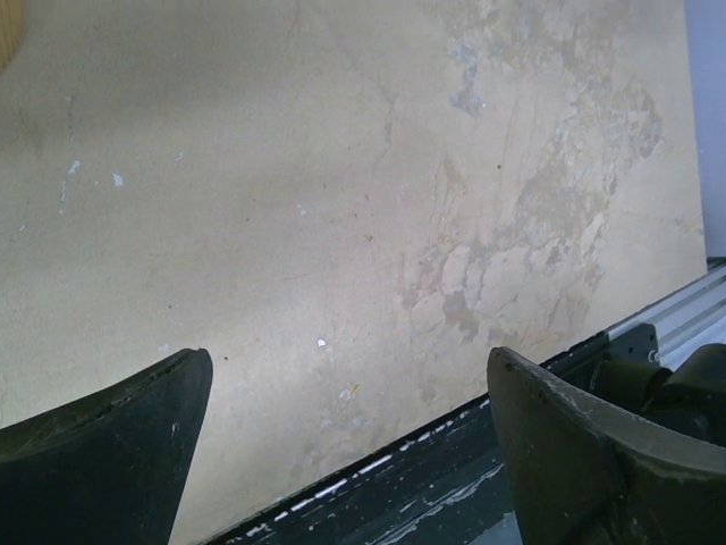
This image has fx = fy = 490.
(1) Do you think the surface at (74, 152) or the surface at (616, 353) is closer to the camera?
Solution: the surface at (74, 152)
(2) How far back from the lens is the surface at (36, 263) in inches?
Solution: ~10.3 inches
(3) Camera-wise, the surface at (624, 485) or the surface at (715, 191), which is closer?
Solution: the surface at (624, 485)
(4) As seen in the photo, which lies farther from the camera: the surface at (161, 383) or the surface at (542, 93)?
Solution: the surface at (542, 93)
